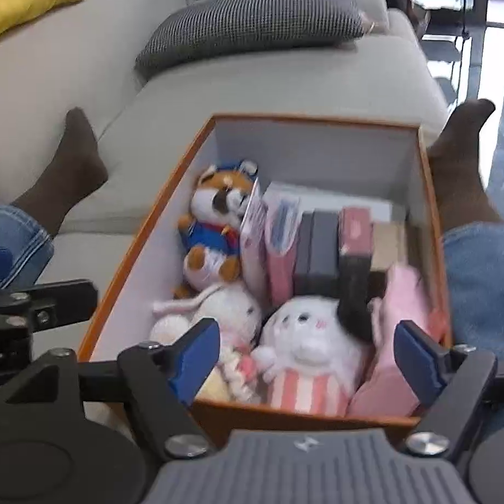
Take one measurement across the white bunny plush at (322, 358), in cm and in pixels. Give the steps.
True span: about 7.1 cm
Edges: (261, 340), (362, 371)
Apparent span = sqrt((362 - 261)^2 + (371 - 340)^2) = 106 px
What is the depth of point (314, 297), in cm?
29.0
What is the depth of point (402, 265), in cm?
28.8
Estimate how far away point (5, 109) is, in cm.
49.3
